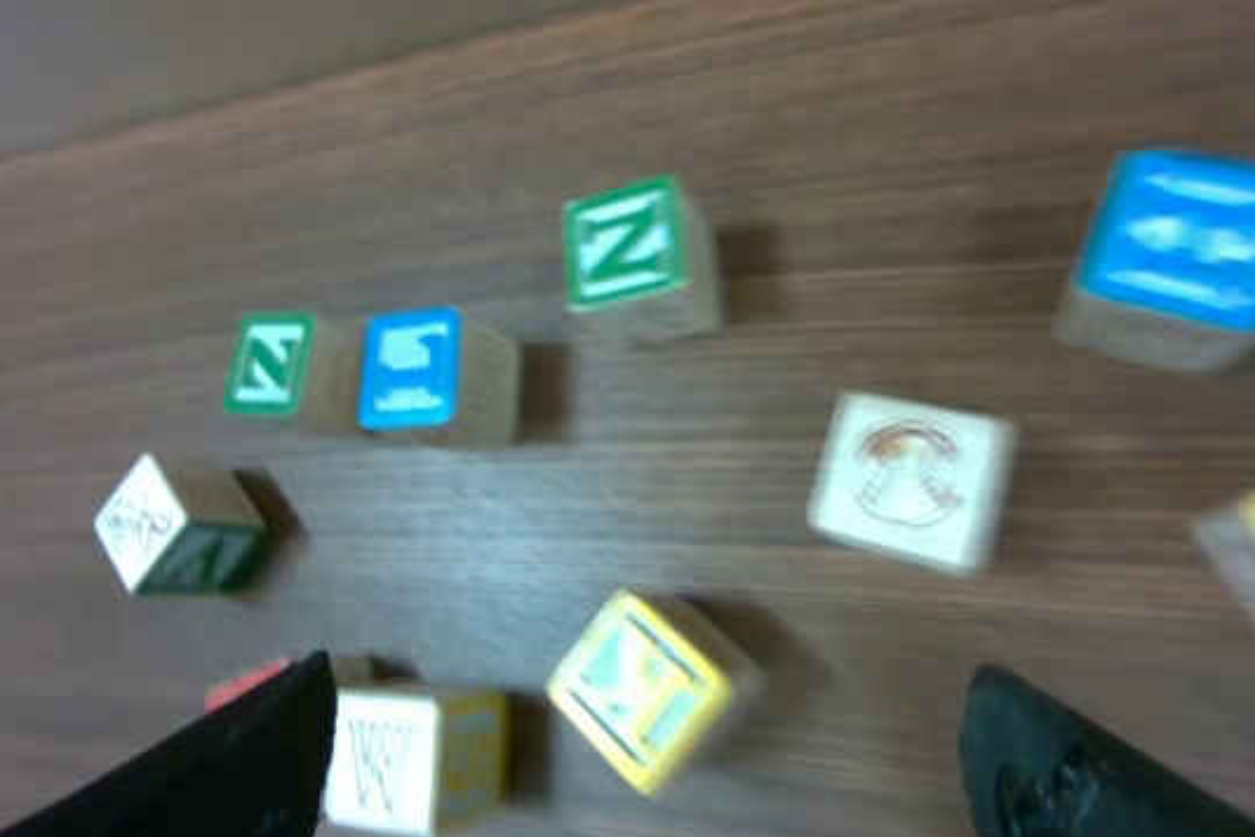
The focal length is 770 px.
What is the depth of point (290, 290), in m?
0.265
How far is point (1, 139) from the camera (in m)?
0.349
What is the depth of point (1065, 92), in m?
0.184
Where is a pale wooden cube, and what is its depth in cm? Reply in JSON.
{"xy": [182, 530], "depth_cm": 21.7}
